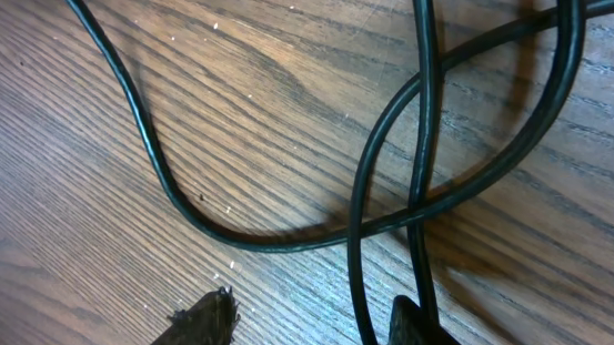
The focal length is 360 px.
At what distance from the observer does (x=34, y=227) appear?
0.20 m

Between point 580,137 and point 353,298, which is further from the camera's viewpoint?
point 353,298

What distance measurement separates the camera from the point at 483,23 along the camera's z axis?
0.09m

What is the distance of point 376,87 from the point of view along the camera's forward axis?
0.343 ft

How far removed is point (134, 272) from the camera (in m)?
0.17

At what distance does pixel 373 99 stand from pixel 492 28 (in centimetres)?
3.5

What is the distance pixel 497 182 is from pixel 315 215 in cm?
5.6

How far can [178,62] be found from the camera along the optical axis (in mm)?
133

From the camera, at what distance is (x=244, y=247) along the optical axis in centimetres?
13.6

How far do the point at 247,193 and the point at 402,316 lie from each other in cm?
7.1

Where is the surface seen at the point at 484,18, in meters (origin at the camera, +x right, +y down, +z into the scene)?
(0.045, -0.039, 0.090)

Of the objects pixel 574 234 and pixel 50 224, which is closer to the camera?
pixel 574 234

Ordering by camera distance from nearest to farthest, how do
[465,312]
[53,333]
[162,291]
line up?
[465,312] → [162,291] → [53,333]

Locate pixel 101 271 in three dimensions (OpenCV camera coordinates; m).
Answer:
(-0.103, 0.050, 0.181)

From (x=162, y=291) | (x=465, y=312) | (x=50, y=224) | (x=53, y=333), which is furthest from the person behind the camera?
(x=53, y=333)

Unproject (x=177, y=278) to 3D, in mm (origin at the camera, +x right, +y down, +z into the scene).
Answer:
(-57, 47, 158)

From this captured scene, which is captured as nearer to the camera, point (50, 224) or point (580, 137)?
point (580, 137)

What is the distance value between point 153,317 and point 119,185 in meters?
0.07

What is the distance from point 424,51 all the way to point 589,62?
0.04 meters

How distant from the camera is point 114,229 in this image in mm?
169

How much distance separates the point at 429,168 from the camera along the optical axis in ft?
0.33

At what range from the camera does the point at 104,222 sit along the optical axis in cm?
17.1

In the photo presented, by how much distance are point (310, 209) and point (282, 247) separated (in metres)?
0.02
